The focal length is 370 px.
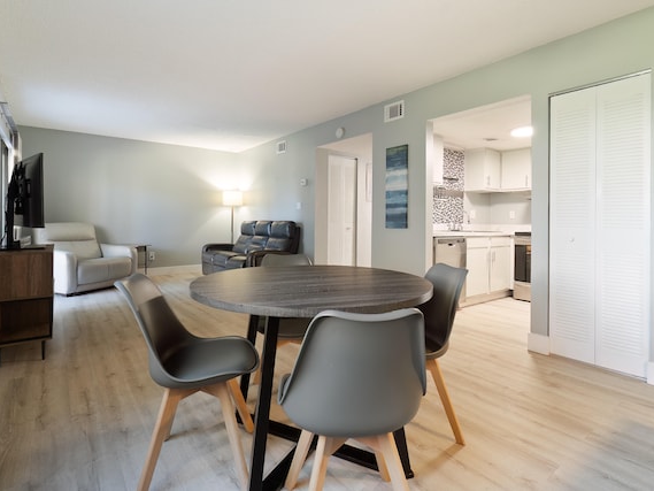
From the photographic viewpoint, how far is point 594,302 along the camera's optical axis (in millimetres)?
2543

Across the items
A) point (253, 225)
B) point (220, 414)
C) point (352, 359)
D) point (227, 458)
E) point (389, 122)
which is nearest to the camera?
point (352, 359)

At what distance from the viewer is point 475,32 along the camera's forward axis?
2.60 m

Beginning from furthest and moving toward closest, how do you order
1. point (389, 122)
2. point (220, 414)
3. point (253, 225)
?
point (253, 225) > point (389, 122) > point (220, 414)

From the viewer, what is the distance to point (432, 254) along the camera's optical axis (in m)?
3.86

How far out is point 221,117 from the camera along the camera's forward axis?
15.9 ft

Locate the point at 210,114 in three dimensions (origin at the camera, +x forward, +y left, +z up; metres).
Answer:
(4.69, 1.49, 1.68)

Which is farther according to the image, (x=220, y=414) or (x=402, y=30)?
(x=402, y=30)

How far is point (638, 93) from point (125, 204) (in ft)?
21.8

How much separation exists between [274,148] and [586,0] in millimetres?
4692

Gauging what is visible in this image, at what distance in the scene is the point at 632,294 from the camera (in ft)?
7.79

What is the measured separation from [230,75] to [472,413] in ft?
10.9

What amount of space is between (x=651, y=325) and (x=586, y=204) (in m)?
0.87

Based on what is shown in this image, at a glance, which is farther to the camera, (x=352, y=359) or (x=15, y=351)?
(x=15, y=351)

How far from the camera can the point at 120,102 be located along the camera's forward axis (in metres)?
4.23

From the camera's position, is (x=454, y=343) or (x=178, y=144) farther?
(x=178, y=144)

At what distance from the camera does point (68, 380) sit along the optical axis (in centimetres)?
227

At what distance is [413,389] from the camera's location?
102 centimetres

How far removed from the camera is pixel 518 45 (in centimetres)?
278

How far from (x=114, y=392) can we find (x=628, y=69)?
3734 mm

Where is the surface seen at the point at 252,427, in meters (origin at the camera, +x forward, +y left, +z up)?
(1.70, 0.35, -0.84)

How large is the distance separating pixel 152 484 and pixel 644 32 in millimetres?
3568

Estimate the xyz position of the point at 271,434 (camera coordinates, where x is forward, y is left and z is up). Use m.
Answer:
(1.70, 0.26, -0.87)
